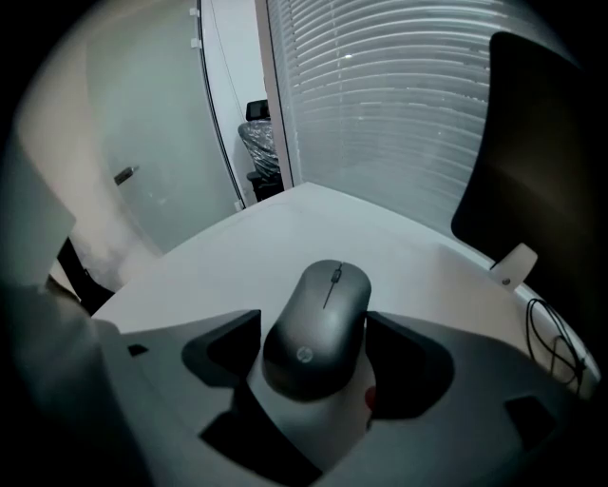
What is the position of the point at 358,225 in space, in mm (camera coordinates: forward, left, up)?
(202, -75, 26)

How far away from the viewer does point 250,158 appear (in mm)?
1180

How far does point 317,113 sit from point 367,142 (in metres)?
0.132

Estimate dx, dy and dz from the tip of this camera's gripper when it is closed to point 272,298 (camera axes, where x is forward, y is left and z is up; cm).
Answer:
(2.9, 2.8, -0.1)

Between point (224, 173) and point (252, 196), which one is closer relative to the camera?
point (224, 173)

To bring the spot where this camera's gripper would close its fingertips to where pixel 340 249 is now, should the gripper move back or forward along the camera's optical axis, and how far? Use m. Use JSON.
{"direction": "forward", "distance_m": 0.066}

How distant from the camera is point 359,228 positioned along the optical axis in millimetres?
198

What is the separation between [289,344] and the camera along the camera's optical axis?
2.70 inches

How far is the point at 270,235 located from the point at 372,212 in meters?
0.171

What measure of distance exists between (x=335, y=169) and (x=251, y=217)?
0.662 feet

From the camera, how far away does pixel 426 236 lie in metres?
0.172

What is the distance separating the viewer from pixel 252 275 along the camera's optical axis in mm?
157

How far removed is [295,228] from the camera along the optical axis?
0.213 m

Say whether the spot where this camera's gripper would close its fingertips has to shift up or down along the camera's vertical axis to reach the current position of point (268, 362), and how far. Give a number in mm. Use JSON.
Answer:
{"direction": "down", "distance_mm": 18}

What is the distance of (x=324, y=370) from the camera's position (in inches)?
2.35

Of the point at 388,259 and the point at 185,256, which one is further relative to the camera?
the point at 185,256

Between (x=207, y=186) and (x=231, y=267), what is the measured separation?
121.4cm

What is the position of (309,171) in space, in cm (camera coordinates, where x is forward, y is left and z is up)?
(35.8, -0.4, 19.1)

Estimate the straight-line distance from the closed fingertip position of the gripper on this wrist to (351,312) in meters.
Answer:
0.043

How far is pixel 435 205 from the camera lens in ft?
0.545

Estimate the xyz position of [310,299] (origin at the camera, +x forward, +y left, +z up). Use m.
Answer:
(0.087, -0.002, -0.035)

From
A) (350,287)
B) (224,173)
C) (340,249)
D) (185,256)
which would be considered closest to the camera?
(350,287)

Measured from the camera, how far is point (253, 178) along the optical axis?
0.937 m

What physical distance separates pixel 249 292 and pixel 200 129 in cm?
127.8

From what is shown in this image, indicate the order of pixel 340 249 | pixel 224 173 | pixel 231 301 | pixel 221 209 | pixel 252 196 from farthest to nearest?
pixel 252 196, pixel 221 209, pixel 224 173, pixel 340 249, pixel 231 301

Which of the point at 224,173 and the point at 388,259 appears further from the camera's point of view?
the point at 224,173
